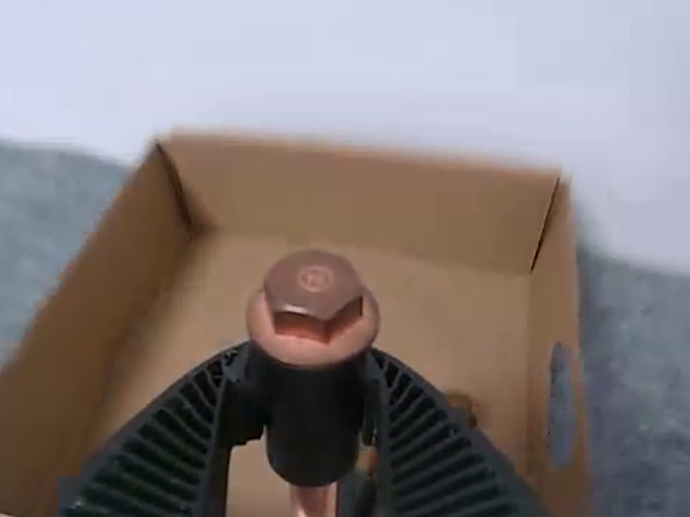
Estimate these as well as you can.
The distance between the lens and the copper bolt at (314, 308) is 0.10 metres.
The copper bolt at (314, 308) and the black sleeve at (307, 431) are 0.03 metres apart.
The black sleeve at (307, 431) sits 0.12 metres from the camera.
